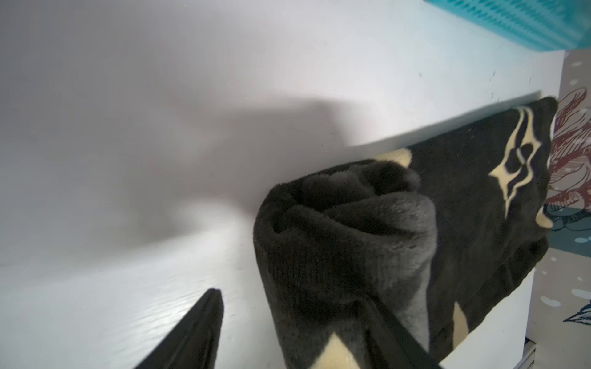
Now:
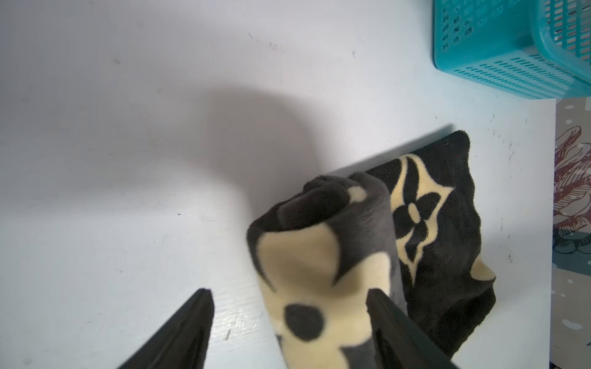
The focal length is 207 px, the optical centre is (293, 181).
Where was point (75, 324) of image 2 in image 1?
out of view
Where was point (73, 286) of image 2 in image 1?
out of view
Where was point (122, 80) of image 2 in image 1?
out of view
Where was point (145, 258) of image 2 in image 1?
out of view
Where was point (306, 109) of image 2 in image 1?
[193, 55]
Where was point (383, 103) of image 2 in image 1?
[339, 49]
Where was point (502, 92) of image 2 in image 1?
[507, 41]
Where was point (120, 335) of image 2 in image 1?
out of view
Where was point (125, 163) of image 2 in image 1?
out of view
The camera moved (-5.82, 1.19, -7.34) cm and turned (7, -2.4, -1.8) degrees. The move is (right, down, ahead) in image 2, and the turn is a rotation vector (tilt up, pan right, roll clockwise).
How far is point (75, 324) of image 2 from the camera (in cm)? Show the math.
Match in image 1: out of view, so can't triangulate
Estimated depth ≈ 13.0 cm
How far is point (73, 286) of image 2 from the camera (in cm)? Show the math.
Match in image 1: out of view, so can't triangulate
Estimated depth ≈ 12.9 cm
